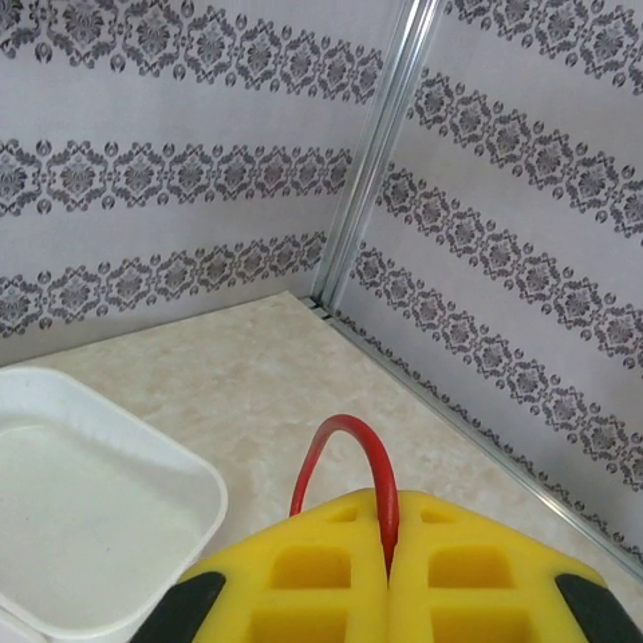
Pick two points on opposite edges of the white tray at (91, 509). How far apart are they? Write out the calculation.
True span: about 17.4 cm
Opposite edges: (0, 606), (120, 407)
Apparent span = sqrt((120 - 0)^2 + (606 - 407)^2) = 232 px
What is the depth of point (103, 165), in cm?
50.2
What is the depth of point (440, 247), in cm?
75.7
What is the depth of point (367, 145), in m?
0.76
